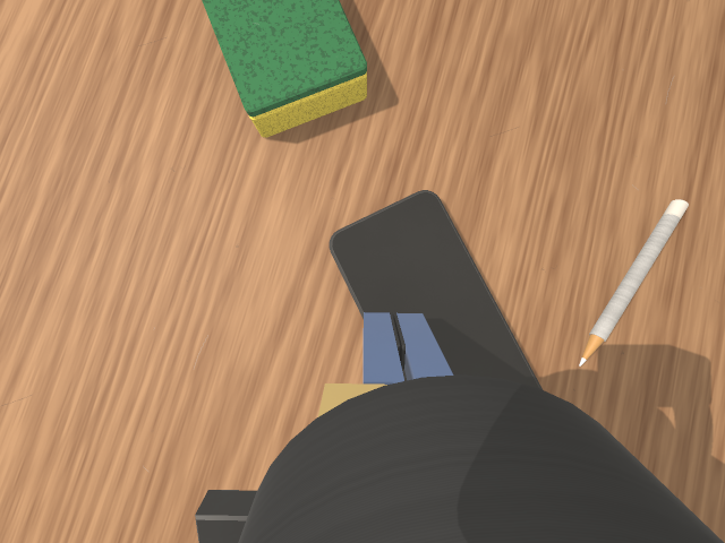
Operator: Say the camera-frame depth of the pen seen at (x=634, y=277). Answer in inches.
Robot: 6.9 in.
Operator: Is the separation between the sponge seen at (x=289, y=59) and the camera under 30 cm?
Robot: Yes.
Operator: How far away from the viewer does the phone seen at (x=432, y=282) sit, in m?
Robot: The depth is 0.176 m.
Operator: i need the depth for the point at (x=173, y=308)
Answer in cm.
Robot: Close to 18.3 cm.
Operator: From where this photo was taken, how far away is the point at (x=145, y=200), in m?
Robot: It's 0.190 m away.
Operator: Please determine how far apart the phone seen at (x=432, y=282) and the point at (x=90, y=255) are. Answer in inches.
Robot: Approximately 8.1 in.
